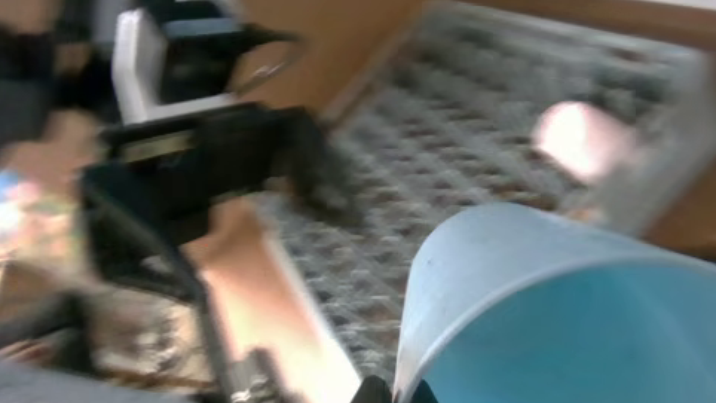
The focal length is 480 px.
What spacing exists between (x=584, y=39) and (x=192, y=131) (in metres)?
0.472

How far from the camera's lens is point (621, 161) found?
0.423 m

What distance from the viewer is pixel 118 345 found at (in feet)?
7.214

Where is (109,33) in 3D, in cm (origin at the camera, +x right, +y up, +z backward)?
(-14.2, 9.6, -29.1)

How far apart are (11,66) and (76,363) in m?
1.372

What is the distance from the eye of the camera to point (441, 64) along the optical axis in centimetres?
78.2

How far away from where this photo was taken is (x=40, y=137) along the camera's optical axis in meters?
0.296

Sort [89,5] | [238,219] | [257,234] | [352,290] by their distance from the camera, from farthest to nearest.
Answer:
1. [238,219]
2. [257,234]
3. [352,290]
4. [89,5]

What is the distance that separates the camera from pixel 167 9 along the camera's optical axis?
229 mm

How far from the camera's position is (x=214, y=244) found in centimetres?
105.4

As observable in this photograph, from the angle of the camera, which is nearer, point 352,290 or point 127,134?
point 127,134

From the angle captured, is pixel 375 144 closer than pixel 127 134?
No

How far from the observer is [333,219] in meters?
0.298

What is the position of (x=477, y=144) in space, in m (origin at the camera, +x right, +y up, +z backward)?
(0.169, 0.079, -0.672)

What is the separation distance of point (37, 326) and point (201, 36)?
168.4 cm

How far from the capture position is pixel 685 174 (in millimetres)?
466

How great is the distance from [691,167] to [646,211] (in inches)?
2.53

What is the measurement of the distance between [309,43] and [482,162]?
1.294ft

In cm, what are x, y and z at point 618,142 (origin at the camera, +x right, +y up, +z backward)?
(25.3, 5.8, -45.2)

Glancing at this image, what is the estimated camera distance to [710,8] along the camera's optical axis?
0.561 meters

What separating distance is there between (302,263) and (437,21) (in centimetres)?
46.4

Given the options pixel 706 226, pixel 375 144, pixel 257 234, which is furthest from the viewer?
pixel 257 234

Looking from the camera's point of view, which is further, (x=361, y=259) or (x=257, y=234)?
(x=257, y=234)
